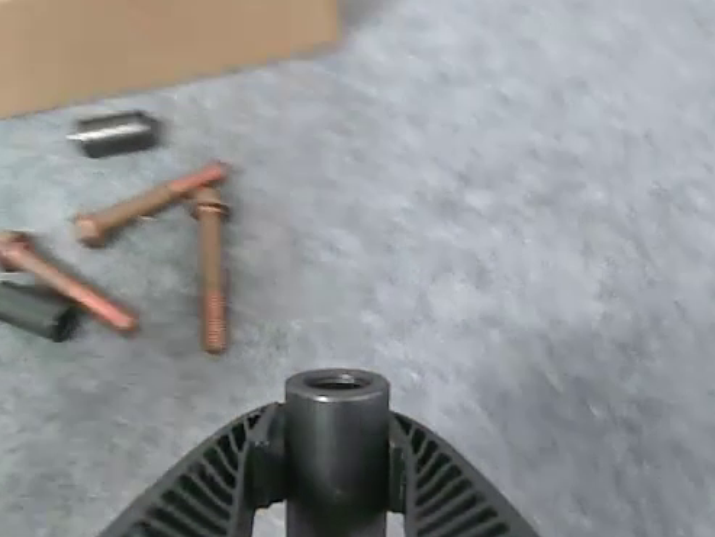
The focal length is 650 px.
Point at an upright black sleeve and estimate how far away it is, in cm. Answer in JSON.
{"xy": [335, 514], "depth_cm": 11.8}
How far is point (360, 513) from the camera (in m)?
0.120
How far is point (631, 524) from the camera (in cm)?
25.4
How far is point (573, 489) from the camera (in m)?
0.259
